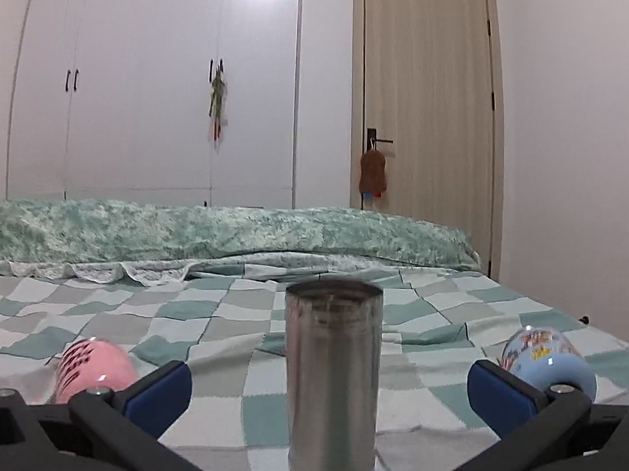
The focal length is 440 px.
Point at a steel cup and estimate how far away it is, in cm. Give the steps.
Location: (334, 381)
Edges: (286, 380), (378, 380)
Size in the image = 378 − 286 = 92 px
Physical size ≈ 6.0 cm
Distance = focal length × physical size / size in the image = 440 × 6.0 / 92 = 28.7 cm
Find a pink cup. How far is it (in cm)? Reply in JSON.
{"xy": [92, 370], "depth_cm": 29.5}
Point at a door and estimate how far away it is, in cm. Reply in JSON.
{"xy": [426, 114], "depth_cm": 237.0}
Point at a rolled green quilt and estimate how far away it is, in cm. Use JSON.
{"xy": [193, 230], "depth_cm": 113.0}
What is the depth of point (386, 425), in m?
0.379
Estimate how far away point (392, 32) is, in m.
2.279
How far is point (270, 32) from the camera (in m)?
2.183
